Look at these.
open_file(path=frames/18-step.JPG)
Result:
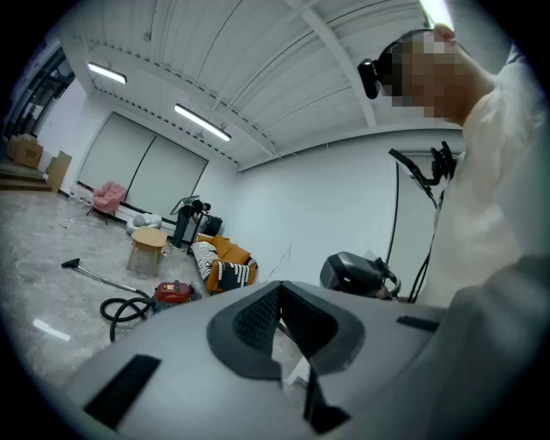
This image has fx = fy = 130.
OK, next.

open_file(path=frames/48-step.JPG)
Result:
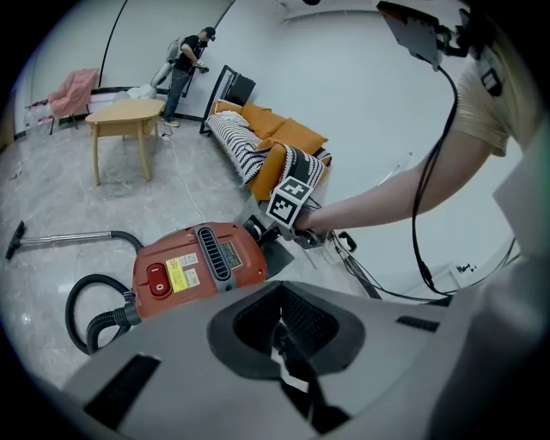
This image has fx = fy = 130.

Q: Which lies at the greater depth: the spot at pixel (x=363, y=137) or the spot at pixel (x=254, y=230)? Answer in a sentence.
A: Ranking the spot at pixel (x=363, y=137) and the spot at pixel (x=254, y=230) by depth, the farther comes out as the spot at pixel (x=363, y=137).
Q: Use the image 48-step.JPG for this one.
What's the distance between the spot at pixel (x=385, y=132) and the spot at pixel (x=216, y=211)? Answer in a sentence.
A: The spot at pixel (x=385, y=132) and the spot at pixel (x=216, y=211) sit about 1.49 m from each other.
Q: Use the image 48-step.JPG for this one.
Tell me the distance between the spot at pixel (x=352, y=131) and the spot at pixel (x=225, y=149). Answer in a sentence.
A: From the spot at pixel (x=352, y=131) to the spot at pixel (x=225, y=149) it is 1.18 m.
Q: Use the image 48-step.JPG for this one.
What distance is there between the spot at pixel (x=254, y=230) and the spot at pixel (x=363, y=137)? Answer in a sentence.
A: From the spot at pixel (x=254, y=230) to the spot at pixel (x=363, y=137) it is 1.24 m.
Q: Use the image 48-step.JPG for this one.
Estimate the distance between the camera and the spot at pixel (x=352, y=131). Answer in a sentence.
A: By my estimate, the spot at pixel (x=352, y=131) is 0.97 m from the camera.
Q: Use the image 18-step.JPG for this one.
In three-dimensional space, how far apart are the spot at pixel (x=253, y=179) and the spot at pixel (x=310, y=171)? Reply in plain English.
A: Straight-line distance, the spot at pixel (x=253, y=179) to the spot at pixel (x=310, y=171): 1.46 m.
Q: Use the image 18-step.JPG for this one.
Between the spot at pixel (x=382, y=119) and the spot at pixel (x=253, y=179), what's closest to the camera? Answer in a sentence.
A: Between the spot at pixel (x=382, y=119) and the spot at pixel (x=253, y=179), the one closer to the camera is the spot at pixel (x=382, y=119).
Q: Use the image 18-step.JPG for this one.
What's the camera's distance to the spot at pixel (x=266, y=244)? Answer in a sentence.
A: Seen from the camera, the spot at pixel (x=266, y=244) lies at a depth of 1.98 m.
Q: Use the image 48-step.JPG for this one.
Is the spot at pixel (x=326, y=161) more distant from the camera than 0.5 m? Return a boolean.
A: True
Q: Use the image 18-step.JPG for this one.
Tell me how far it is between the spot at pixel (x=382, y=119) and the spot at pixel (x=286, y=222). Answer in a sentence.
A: A straight line from the spot at pixel (x=382, y=119) to the spot at pixel (x=286, y=222) would be 1.98 m long.
